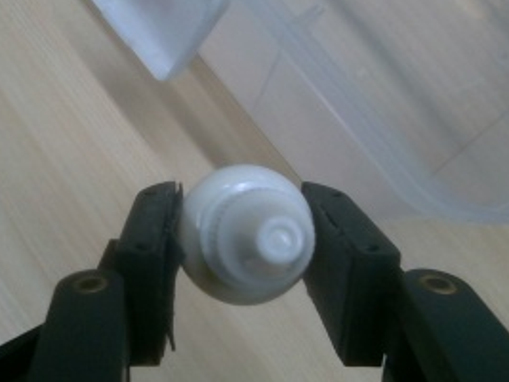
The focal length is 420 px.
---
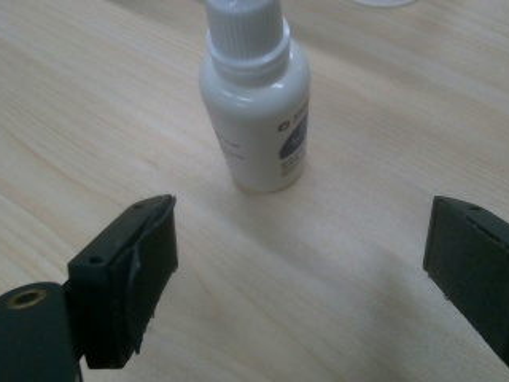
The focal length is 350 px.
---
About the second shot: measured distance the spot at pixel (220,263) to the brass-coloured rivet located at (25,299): 70 mm
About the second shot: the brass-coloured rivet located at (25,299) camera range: 63 mm
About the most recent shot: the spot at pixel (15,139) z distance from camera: 158 mm
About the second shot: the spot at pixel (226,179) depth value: 139 mm
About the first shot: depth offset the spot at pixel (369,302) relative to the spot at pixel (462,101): -191 mm
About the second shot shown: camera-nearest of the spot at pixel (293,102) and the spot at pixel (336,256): the spot at pixel (293,102)
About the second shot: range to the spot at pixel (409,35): 155 mm
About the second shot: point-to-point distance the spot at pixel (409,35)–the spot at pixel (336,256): 109 mm
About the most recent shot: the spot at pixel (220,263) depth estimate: 126 mm
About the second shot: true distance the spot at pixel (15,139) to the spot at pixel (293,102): 138 mm
